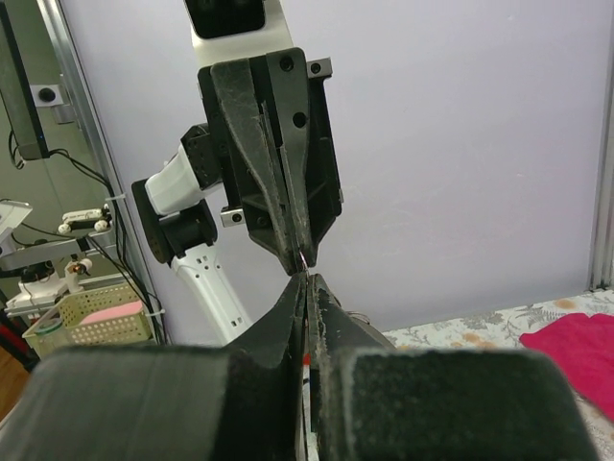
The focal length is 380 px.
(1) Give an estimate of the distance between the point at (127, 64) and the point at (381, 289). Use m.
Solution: ~0.680 m
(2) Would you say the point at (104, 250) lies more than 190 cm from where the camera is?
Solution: No.
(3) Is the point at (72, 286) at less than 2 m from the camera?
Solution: Yes.
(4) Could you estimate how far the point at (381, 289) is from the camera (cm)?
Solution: I'd say 85.9 cm.
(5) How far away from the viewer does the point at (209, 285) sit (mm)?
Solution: 530 mm, roughly.
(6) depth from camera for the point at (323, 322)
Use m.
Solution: The camera is 0.094 m from the point at (323, 322).
